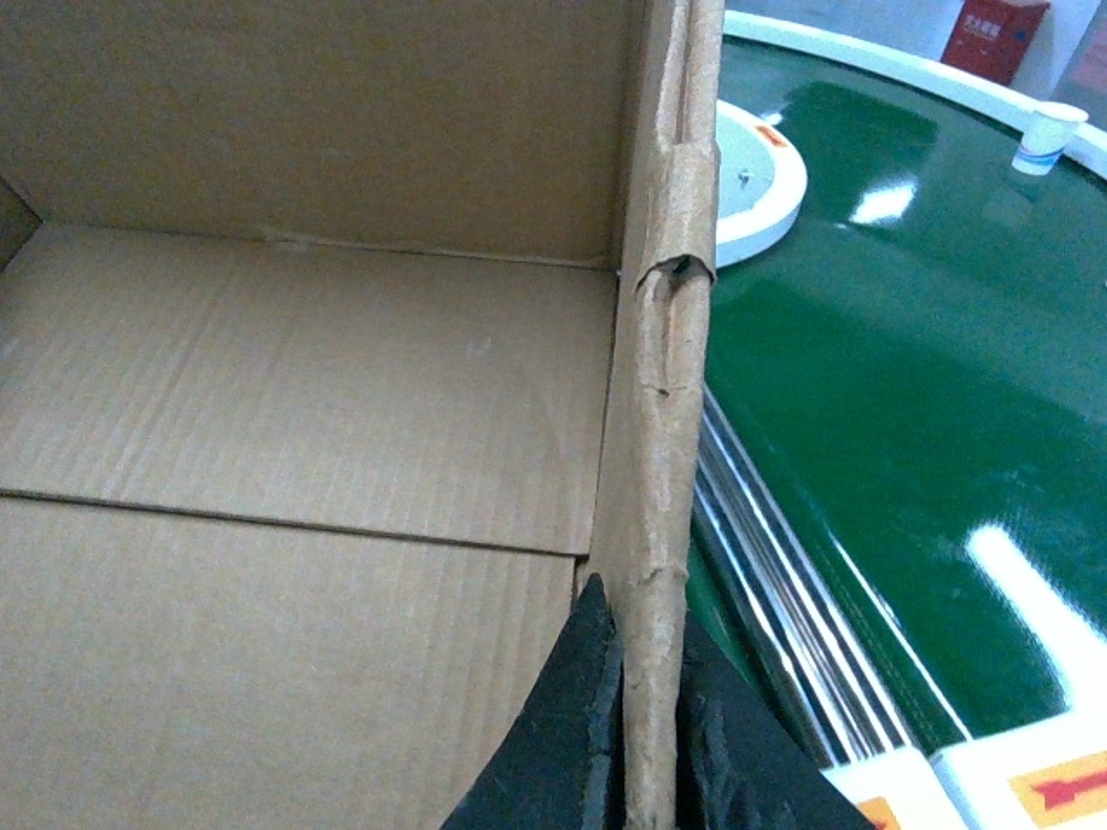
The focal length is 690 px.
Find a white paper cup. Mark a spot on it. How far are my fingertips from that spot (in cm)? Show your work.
Where the fingertips would meet: at (627, 585), depth ≈ 10.1 cm
White paper cup: at (1042, 134), depth ≈ 101.2 cm
Ahead = object depth - fingertip depth = 101.2 - 10.1 = 91.1 cm
Right of the fingertips ≈ 69.1 cm
Down from the fingertips ≈ -45.8 cm
Straight-line distance = sqrt(ahead^2 + right^2 + down^2) = sqrt(91.1^2 + 69.1^2 + (-45.8)^2) = 123.2 cm
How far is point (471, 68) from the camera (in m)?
0.248
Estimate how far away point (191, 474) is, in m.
0.275
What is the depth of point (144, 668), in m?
0.238
